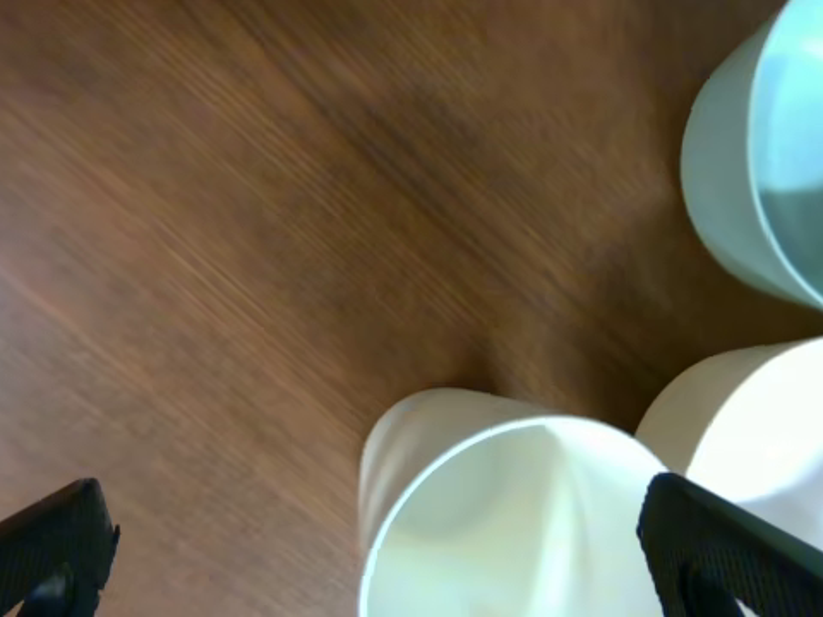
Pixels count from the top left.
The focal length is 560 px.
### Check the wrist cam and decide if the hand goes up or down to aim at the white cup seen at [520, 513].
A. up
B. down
B.

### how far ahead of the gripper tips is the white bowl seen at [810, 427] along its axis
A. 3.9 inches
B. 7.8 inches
A.

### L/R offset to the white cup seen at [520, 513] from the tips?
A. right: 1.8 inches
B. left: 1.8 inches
A.

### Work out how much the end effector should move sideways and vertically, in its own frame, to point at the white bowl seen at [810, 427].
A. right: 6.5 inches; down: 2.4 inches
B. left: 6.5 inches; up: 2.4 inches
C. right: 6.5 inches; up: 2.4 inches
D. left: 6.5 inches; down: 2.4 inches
A.

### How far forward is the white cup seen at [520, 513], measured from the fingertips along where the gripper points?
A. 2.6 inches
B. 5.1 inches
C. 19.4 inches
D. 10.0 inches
A.

